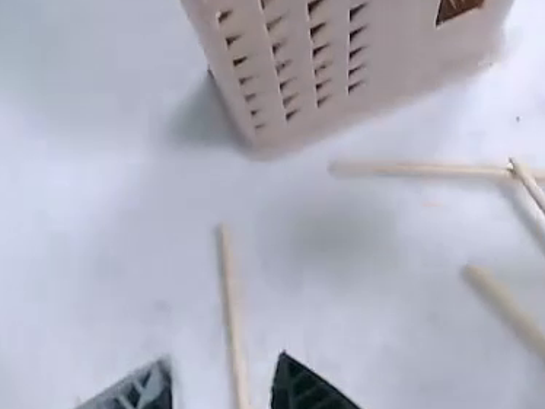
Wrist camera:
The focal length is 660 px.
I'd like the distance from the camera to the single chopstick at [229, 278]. Approximately 12.2 inches.
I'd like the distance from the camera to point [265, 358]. Approximately 11.9 inches.
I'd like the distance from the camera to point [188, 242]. Approximately 12.5 inches.
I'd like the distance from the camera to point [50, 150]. Approximately 13.0 inches.
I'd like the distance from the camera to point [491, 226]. Approximately 12.2 inches.
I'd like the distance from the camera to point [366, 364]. Approximately 11.8 inches.
